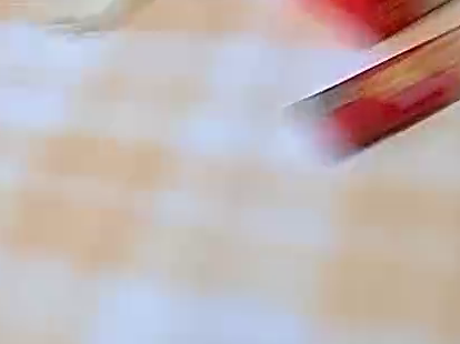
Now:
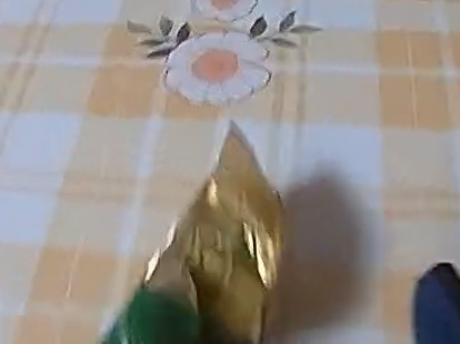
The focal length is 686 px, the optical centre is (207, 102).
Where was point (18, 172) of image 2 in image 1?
out of view
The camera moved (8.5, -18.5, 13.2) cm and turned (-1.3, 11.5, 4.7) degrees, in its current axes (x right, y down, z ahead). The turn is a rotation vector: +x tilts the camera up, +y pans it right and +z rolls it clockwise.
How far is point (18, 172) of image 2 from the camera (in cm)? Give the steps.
Same point in image 1: out of view, so can't triangulate
Estimated depth ≈ 23.0 cm
